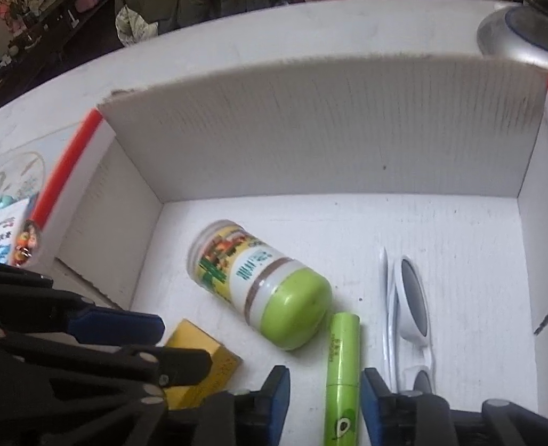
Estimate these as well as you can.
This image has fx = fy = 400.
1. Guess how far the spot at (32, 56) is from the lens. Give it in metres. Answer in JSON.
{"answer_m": 2.510}
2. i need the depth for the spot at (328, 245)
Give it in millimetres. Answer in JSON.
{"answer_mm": 255}
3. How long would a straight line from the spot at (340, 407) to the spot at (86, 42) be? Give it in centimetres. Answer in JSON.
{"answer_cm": 375.9}
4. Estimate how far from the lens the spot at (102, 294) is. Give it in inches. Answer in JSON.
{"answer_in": 9.7}
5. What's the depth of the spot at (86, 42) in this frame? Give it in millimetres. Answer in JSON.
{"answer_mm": 3021}
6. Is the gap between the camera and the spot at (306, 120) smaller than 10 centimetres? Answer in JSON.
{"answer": false}
